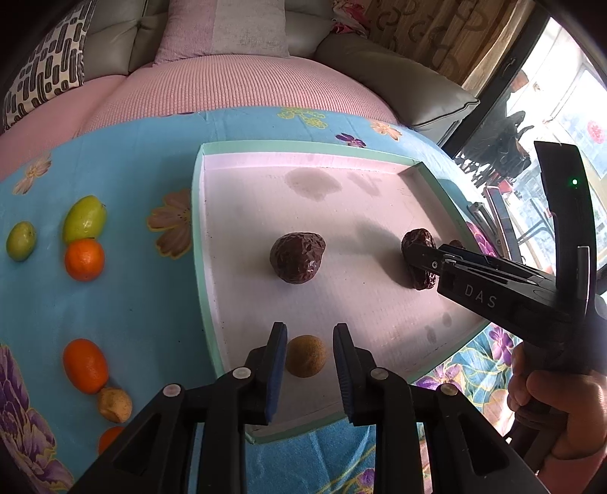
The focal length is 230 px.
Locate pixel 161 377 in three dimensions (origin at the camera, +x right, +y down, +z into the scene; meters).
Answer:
(-0.091, 0.068, 0.113)

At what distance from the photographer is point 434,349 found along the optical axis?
17.7 cm

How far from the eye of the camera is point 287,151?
0.214m

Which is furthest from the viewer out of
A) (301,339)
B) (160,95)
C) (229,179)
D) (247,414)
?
(160,95)

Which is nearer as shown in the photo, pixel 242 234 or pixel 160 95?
pixel 242 234

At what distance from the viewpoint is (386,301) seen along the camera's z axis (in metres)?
0.184

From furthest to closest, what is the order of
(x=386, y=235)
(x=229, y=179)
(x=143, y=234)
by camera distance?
(x=386, y=235) > (x=229, y=179) > (x=143, y=234)

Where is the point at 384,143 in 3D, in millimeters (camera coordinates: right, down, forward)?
(128, -206, 333)

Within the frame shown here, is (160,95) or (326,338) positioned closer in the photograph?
(326,338)

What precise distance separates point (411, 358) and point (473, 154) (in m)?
1.361

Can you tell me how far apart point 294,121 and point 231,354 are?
30.6 cm

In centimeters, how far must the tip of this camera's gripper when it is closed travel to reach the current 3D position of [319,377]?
3.9

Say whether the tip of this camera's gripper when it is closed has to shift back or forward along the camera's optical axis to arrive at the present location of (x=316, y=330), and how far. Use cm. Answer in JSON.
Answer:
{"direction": "forward", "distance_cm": 2.6}

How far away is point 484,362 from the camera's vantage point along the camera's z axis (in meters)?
0.186

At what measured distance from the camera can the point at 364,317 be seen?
0.563ft

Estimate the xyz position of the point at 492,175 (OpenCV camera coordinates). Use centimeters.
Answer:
(104.6, -52.1, 93.0)

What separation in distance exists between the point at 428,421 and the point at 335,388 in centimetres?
9.0

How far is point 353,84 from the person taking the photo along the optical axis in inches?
18.33

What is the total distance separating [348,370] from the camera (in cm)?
8.0

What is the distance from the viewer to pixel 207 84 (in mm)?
299

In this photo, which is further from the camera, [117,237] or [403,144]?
[403,144]

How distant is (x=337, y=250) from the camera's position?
0.194 m

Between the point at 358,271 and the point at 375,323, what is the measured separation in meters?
0.045

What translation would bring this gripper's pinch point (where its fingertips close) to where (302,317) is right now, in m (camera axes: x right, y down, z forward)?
(-0.003, -0.001, 0.027)

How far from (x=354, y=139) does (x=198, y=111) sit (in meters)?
0.238

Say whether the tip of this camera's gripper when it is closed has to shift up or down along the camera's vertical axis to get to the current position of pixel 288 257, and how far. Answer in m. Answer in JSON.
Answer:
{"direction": "up", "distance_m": 0.042}

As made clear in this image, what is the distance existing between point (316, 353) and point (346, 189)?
17.5 cm
